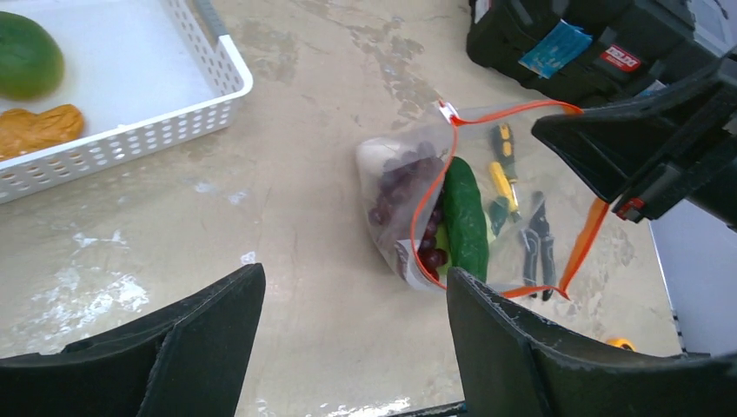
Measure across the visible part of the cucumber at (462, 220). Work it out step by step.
Physical size ≈ 4.2 cm
Edges: (446, 223), (486, 216)
Size in pixels = sqrt((486 - 446)^2 + (223 - 216)^2) = 41 px
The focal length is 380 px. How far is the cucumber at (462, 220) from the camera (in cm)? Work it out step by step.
Distance from the camera = focal length * physical size / size in pixels = 380 * 4.2 / 41 = 38.9 cm
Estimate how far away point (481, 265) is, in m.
0.377
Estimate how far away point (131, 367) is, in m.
0.066
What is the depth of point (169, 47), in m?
0.421
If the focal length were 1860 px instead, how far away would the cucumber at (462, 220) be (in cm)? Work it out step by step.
Distance from the camera = focal length * physical size / size in pixels = 1860 * 4.2 / 41 = 190.5 cm
